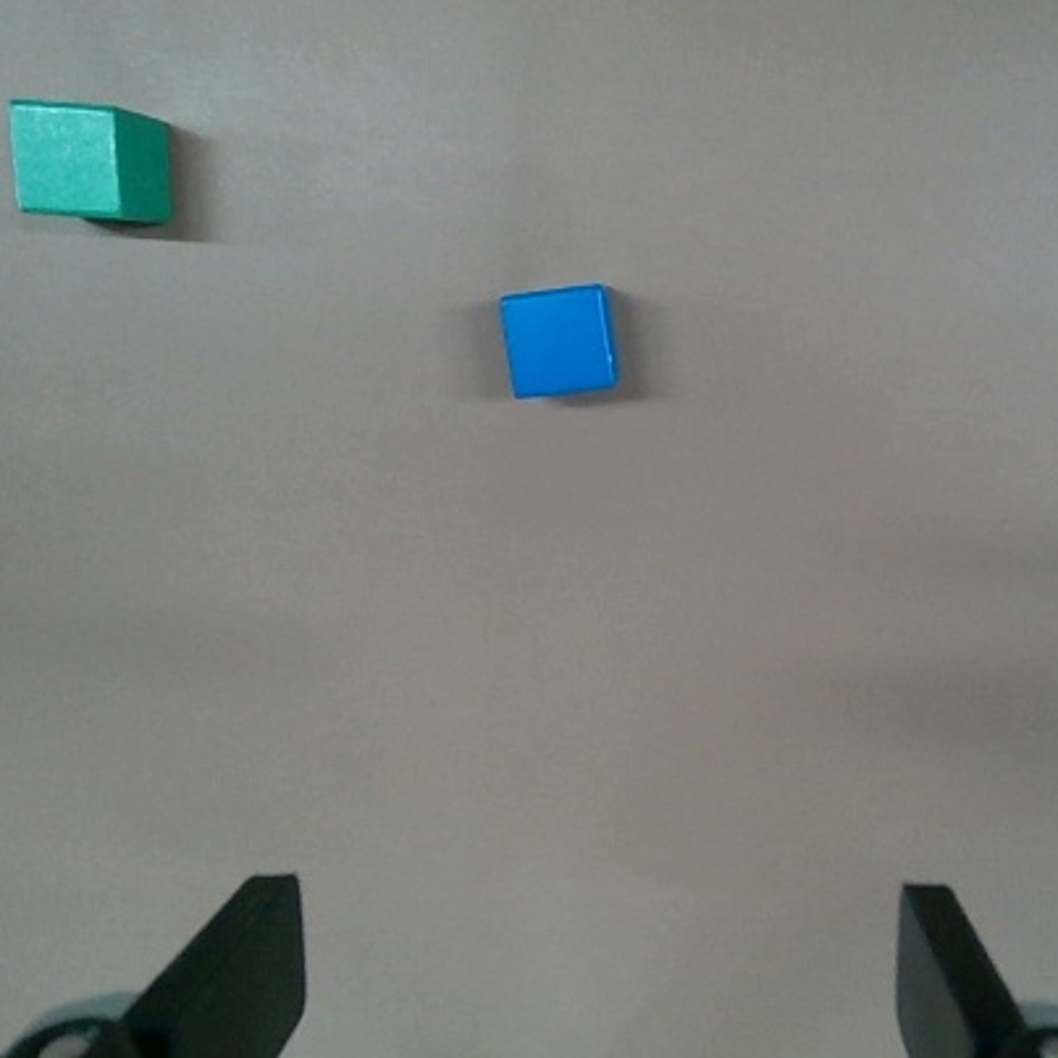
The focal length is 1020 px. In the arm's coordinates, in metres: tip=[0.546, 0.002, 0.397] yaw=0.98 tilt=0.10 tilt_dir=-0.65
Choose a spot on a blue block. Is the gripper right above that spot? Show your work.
Blue block: at (560, 339)
Going straight down, the gripper lands at: (655, 490)
Gap right in the picture ≈ -0.044 m
Gap up in the picture ≈ 0.081 m
Picture right, in the arm's axes = (cos(yaw), sin(yaw)) = (cos(0.98), sin(0.98)) = (0.557, 0.830)
Picture up, in the arm's axes = (-sin(yaw), cos(yaw)) = (-0.830, 0.557)
Move = gap right × picture right + gap up × picture up = -0.044 × (0.557, 0.830) + 0.081 × (-0.830, 0.557) = (-0.092, 0.009) m
Goal = tip + move = (0.546, 0.002) + (-0.092, 0.009) = (0.454, 0.011) m
Length of the move = √((-0.092)² + 0.009²) = 0.092 m
Lined up (within 0.02 m)? 0.092 ≥ 0.02, so no
